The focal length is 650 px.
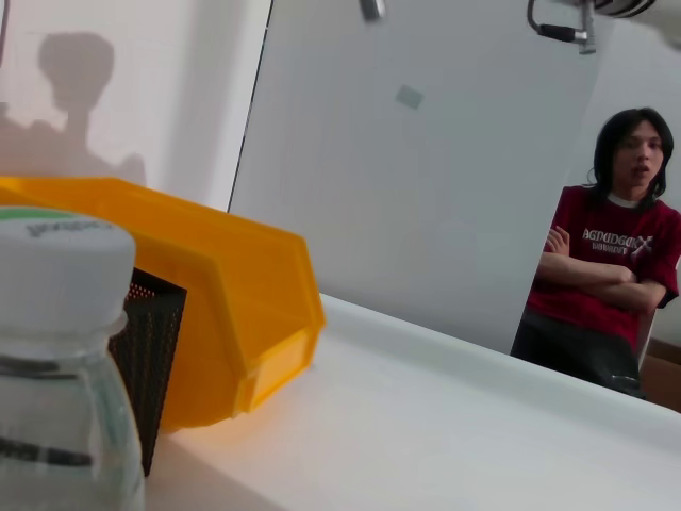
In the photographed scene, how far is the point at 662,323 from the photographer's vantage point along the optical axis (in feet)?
7.87

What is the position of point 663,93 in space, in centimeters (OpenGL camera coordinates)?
(111.8, 56.1, -221.6)

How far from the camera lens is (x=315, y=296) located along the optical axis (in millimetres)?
496

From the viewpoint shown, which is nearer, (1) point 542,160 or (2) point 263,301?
(2) point 263,301

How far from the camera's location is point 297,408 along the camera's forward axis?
48.6cm

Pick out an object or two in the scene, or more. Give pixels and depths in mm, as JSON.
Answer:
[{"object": "red shirt", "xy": [611, 256], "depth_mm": 1901}, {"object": "trash can", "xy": [222, 310], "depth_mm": 375}]

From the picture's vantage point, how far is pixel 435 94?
30.35 inches

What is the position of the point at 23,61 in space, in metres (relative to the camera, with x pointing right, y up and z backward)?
(-0.222, 0.142, -0.470)

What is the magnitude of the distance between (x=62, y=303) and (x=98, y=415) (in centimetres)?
3.3

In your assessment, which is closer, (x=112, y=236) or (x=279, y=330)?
(x=112, y=236)

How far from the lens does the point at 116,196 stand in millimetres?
533

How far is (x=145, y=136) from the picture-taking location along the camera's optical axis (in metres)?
0.64

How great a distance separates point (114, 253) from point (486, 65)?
2.278 ft

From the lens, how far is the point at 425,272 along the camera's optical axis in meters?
0.81

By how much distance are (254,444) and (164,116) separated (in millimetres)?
372

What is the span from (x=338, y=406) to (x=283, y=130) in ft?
1.39

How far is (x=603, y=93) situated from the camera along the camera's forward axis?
2.26m

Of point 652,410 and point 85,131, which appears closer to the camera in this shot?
point 85,131
